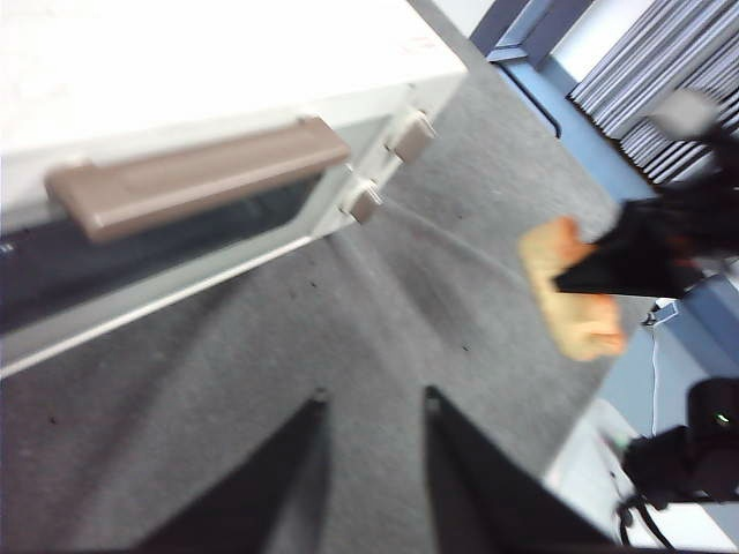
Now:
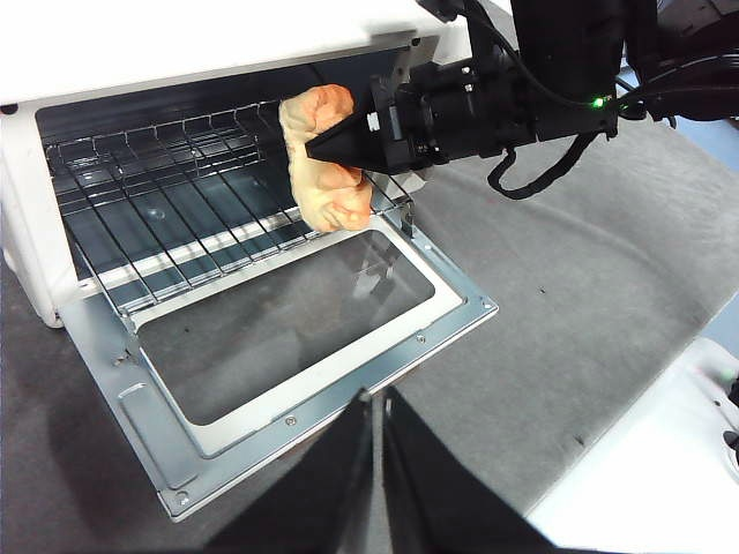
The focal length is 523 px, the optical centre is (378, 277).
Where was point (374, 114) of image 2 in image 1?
moved
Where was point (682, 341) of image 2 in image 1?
[585, 403]
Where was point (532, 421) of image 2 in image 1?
hidden
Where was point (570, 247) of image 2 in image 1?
[491, 296]
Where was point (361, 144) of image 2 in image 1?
moved
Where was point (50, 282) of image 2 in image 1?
out of view
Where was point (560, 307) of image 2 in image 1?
[481, 368]
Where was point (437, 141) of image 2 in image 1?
moved
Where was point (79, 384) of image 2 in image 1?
out of view
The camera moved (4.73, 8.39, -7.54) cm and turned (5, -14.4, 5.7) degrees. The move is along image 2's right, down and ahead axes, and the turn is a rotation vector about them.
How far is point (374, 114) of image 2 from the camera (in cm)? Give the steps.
Same point in image 1: it moved, so can't triangulate
Depth by eye ≈ 34.2 cm
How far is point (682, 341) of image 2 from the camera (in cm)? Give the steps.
Same point in image 1: (585, 403)
Lens distortion: small
Without the rotation = (585, 403) rotated by (-5, 14.4, -5.7) degrees = (783, 444)
Shift in y = 444 - 341 = 103 px
Pixels from centre = 444 - 277 = 167 px
Depth = (focal length · move down - pixels from centre · move ahead) / shift = (523 · 8.39 - 167 · (-7.54)) / 103 = (4387.97 - (-1259.18)) / 103 = 5647.15 / 103 = 54.8 cm
